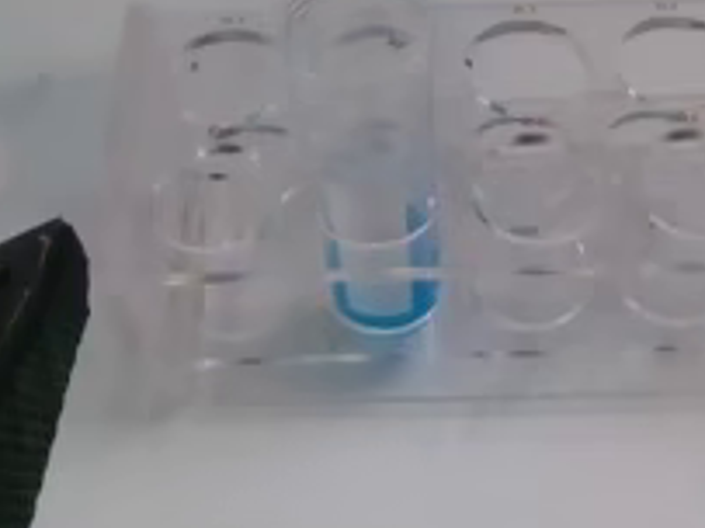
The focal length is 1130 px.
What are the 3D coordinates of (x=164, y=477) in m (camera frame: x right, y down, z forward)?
(-0.049, 0.056, 0.294)

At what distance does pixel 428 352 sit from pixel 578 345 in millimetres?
40

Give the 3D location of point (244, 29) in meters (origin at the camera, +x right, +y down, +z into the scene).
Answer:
(-0.026, -0.058, 0.284)

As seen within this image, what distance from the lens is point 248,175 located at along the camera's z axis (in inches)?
10.45

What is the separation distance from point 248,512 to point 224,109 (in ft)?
0.333

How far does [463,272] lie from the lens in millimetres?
266

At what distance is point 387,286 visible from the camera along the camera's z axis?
265 millimetres

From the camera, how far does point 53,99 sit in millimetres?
368

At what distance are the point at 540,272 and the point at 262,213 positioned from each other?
0.067 metres

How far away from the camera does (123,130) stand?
267 mm

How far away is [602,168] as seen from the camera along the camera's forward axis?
25.8 cm

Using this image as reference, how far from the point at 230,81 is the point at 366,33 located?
6.0 cm

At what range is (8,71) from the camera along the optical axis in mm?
377

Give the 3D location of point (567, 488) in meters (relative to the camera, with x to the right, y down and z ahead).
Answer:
(0.055, 0.057, 0.283)

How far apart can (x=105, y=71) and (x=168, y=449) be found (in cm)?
13.8

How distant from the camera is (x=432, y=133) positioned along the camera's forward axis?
0.873 feet

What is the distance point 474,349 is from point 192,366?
77mm

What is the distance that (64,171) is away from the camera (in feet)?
1.153
